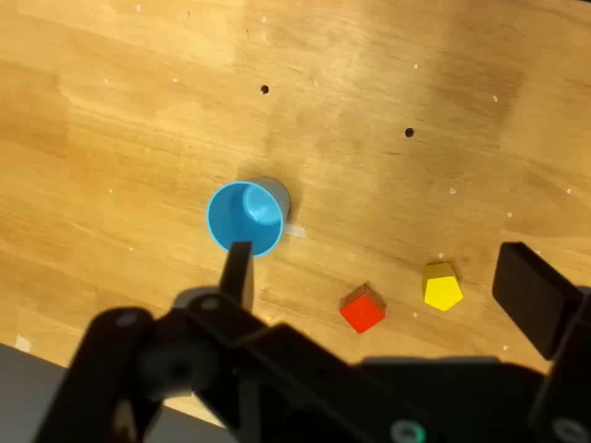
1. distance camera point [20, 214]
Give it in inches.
Estimated at 23.5 inches.
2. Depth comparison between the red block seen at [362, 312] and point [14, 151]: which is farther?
Point [14, 151] is further.
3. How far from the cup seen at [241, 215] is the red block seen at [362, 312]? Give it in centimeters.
Just about 17.3 centimeters.
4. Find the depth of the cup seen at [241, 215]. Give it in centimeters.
Somewhere near 50.4 centimeters.
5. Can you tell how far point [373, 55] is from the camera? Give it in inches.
Its depth is about 17.7 inches.
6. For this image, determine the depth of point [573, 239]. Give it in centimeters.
It's roughly 45.4 centimeters from the lens.
